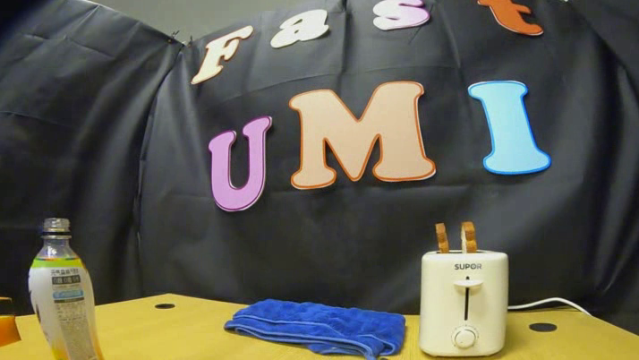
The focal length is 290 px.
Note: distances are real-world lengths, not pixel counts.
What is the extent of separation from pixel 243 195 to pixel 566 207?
3.099 feet

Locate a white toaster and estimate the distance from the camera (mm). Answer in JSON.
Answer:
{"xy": [463, 302], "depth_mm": 319}

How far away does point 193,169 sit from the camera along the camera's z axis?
3.550 ft

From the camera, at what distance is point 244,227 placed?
0.911 m

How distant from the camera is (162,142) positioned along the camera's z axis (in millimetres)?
1133

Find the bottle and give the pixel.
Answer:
(72, 327)

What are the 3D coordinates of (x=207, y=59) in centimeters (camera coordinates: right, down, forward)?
(-57.9, -72.4, 127.5)

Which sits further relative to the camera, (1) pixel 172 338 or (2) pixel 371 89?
(2) pixel 371 89

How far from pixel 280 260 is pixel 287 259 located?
0.027m

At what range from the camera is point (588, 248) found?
0.441m

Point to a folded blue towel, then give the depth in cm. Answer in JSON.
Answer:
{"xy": [313, 327], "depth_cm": 42.9}

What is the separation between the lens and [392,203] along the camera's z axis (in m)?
0.719

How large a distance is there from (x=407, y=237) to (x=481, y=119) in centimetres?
41.9

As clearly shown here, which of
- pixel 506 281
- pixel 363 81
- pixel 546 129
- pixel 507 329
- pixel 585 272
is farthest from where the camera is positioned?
pixel 363 81

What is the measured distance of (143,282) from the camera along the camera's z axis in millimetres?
978

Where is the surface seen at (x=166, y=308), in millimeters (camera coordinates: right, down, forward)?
(-449, 375, 648)

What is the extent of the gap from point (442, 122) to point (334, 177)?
0.346m

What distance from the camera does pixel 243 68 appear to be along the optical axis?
1.110 m

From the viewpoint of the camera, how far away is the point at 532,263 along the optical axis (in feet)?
1.657

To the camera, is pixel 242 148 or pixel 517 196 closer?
pixel 517 196
